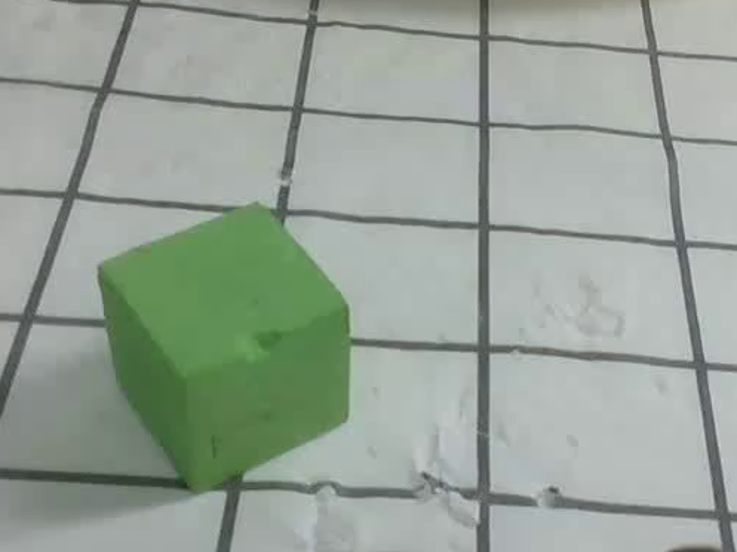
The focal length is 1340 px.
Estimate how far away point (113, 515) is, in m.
0.249
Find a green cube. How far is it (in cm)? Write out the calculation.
Pixel: (226, 307)
Edges: (179, 234), (284, 450)
Size in pixels = √((284 - 179)² + (450 - 234)²) = 240 px
Physical size ≈ 4.5 cm
Distance = focal length × physical size / size in pixels = 1340 × 4.5 / 240 = 25.1 cm
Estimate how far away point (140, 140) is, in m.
0.326
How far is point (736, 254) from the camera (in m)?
0.317
